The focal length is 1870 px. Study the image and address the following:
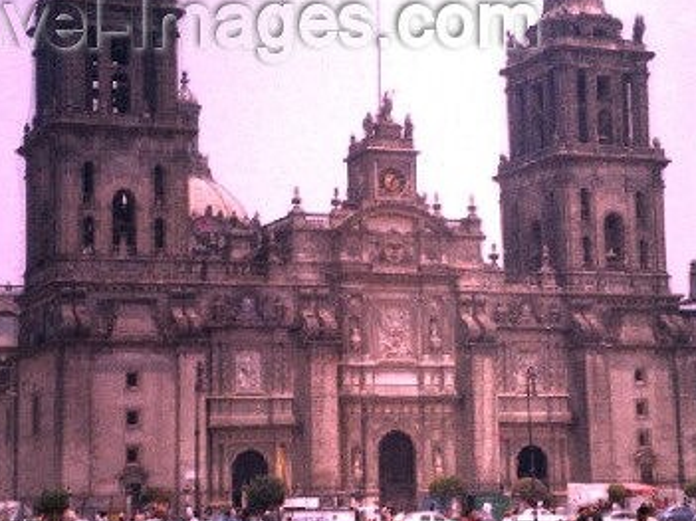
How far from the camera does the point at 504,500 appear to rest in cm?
7897

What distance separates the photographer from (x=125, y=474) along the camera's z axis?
3180 inches

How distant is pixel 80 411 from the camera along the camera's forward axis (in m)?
80.4

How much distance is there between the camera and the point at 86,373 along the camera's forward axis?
80.6 meters

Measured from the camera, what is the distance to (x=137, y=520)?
41.9m

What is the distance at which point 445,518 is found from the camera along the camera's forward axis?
236 ft

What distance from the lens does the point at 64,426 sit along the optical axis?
263ft

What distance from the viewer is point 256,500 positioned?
78.8 m

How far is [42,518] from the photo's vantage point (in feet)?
242
